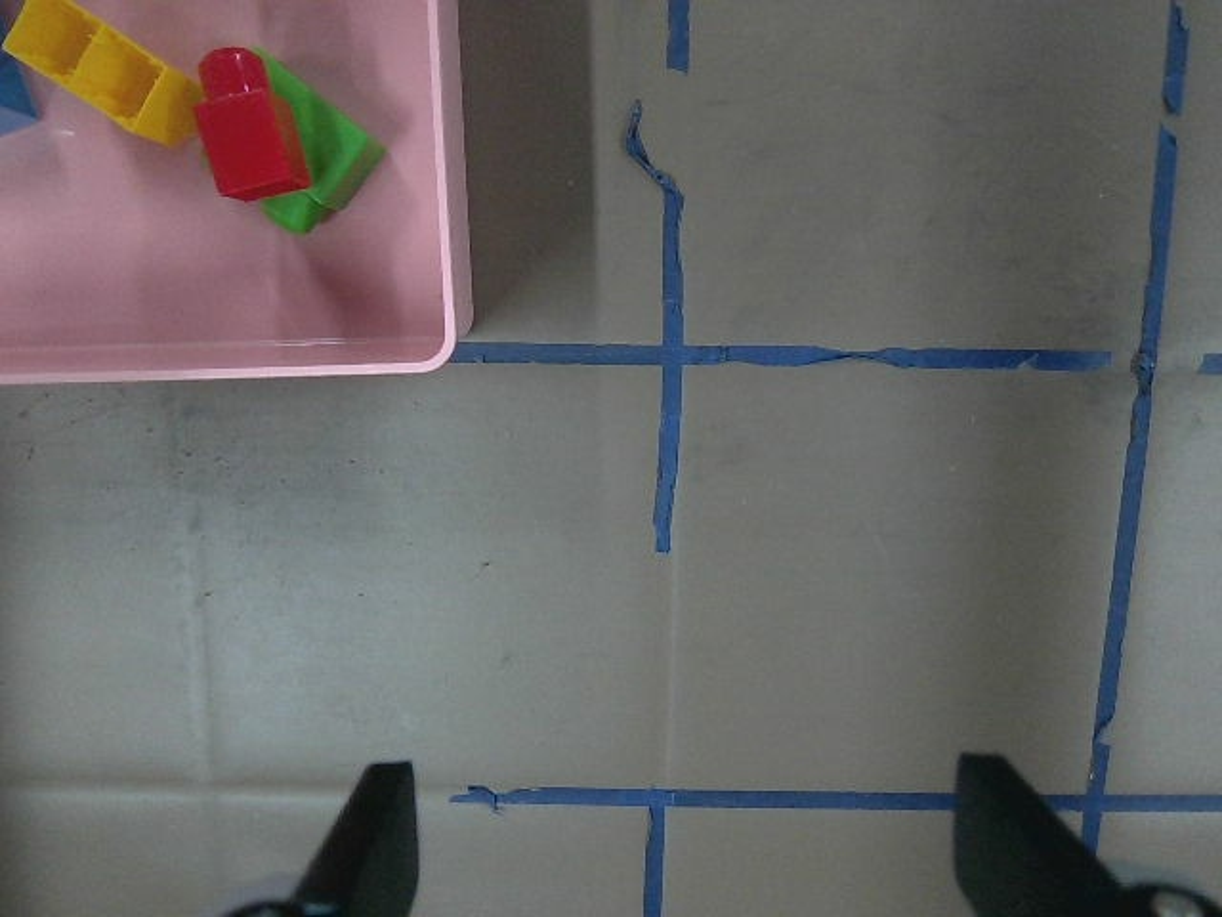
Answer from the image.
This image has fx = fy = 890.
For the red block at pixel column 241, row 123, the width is 37 mm.
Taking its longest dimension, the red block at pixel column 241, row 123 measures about 62 mm.
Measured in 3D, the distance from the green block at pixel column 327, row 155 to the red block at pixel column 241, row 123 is 40 mm.
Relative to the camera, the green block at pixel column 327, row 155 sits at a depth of 398 mm.
